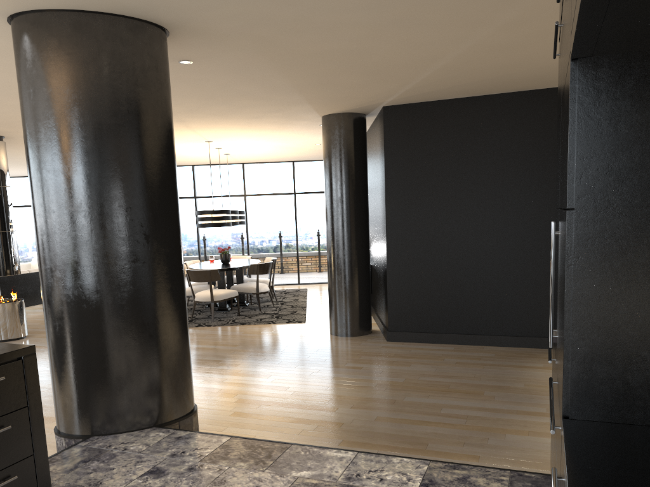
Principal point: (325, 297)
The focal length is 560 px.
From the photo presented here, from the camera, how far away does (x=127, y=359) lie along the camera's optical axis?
3.50 m

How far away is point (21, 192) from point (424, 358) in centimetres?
1177

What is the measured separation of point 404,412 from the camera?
4335mm

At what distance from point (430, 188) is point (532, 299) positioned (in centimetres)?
166

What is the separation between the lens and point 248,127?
7472mm

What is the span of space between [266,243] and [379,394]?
27.0ft

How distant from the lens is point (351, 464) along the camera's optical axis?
9.74ft

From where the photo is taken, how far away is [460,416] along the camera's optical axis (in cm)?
419

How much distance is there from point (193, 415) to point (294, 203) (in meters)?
9.03

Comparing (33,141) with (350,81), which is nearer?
(33,141)

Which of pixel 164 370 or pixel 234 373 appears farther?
pixel 234 373

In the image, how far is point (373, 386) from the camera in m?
5.02

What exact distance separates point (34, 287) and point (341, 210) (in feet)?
19.8

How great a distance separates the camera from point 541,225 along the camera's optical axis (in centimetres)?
595

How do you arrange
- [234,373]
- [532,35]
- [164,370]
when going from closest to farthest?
[164,370]
[532,35]
[234,373]

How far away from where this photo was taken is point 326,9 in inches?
130

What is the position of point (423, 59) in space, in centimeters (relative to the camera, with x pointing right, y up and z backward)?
(79, 190, -448)

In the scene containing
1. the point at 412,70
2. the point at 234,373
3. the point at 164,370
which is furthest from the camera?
the point at 234,373

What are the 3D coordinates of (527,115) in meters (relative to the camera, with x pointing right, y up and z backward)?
(2.11, 1.89, -5.84)

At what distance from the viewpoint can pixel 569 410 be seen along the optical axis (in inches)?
52.7

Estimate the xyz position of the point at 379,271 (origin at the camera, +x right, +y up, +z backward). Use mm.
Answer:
(721, 334, -7363)

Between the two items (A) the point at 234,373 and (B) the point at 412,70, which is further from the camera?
(A) the point at 234,373

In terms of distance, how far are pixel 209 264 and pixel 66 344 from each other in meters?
6.39
